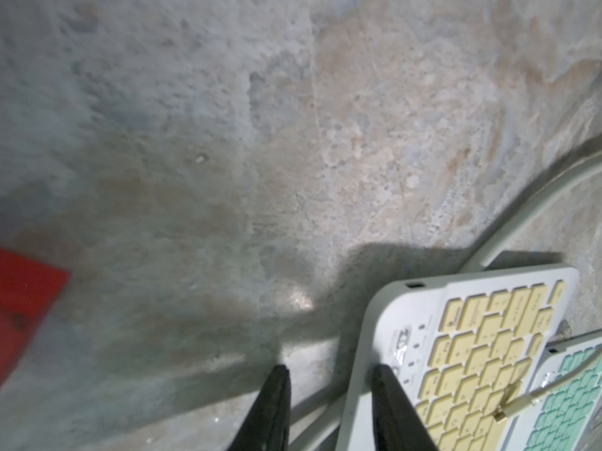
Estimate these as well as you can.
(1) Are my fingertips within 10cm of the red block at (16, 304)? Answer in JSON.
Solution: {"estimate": true}
